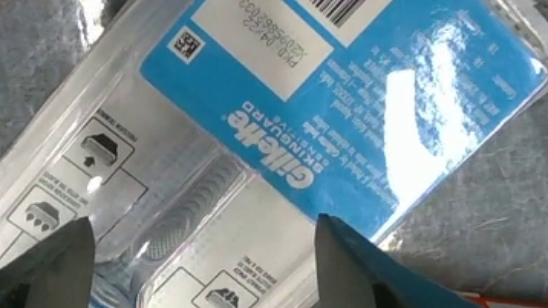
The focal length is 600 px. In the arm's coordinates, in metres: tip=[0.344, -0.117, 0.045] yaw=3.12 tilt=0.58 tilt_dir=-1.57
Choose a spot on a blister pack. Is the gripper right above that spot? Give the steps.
Blister pack: at (328, 42)
Spot straight below the gripper: (205, 185)
Gap right in the image ≈ 0.031 m
Gap up in the image ≈ 0.046 m
Image right, in the arm's axes = (cos(yaw), sin(yaw)) = (cos(3.12), sin(3.12)) = (-1.000, 0.022)
Image up, in the arm's axes = (-sin(yaw), cos(yaw)) = (-0.022, -1.000)
Move = gap right × image right + gap up × image up = 0.031 × (-1.000, 0.022) + 0.046 × (-0.022, -1.000) = (-0.032, -0.045) m
Target = tip + move = (0.344, -0.117) + (-0.032, -0.045) = (0.312, -0.162) m
Length of the move = √((-0.032)² + (-0.045)²) = 0.055 m
Lined up (within 0.02 m)? 0.055 ≥ 0.02, so no
